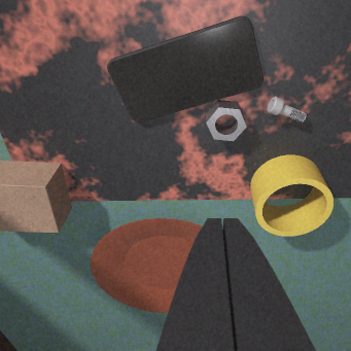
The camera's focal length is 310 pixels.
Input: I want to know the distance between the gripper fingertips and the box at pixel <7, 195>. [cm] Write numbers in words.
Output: Thirty-two centimetres.
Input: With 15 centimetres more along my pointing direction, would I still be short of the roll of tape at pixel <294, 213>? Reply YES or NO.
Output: YES.
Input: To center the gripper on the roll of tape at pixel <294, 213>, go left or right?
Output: Right.
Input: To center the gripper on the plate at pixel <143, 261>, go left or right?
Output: Left.
